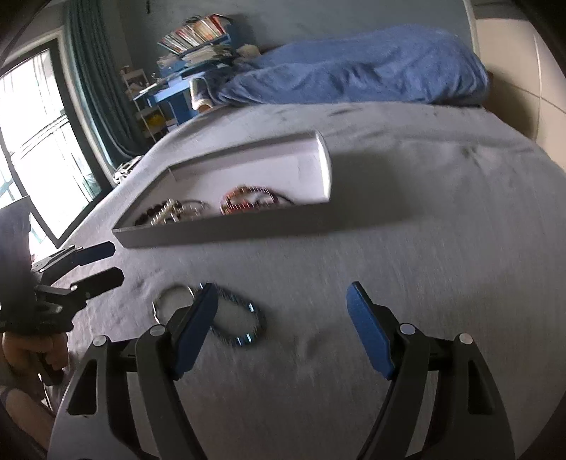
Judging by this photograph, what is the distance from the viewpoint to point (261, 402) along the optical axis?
104 mm

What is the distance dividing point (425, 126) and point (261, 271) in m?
0.49

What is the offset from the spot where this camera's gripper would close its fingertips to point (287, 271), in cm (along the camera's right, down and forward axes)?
(0.5, -0.4, 5.0)

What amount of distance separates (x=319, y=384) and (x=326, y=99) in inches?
36.26

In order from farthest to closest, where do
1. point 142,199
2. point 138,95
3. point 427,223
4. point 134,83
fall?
point 134,83 > point 138,95 > point 142,199 > point 427,223

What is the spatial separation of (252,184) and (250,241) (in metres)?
0.11

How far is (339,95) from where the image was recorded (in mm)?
729

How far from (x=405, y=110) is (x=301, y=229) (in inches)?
23.14

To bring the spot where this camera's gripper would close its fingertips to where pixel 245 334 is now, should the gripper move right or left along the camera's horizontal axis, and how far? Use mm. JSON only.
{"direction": "left", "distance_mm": 26}

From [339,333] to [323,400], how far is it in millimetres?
47

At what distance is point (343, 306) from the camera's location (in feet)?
0.47

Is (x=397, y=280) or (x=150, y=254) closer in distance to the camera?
(x=397, y=280)

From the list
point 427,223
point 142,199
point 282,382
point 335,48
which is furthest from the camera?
point 335,48

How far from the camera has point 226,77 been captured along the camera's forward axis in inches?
35.60

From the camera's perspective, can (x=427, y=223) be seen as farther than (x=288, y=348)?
Yes

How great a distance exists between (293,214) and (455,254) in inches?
5.99

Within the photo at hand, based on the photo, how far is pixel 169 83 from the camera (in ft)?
3.92

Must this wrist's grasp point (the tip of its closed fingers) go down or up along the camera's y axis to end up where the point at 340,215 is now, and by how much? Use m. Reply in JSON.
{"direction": "up", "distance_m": 0.054}

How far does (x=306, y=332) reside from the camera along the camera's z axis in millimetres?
136

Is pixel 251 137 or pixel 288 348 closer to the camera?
pixel 288 348

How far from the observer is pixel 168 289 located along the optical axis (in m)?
0.19

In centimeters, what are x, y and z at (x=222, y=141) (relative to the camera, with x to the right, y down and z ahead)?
(-15.3, -24.1, 52.5)

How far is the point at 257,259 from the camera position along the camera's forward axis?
0.20m

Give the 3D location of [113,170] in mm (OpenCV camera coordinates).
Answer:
(-1548, -573, 1529)

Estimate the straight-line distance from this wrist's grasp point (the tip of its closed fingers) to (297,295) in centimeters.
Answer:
3.5

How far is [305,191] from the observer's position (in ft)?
0.84

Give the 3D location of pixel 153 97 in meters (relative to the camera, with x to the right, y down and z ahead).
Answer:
(-1.028, -1.095, 1.290)
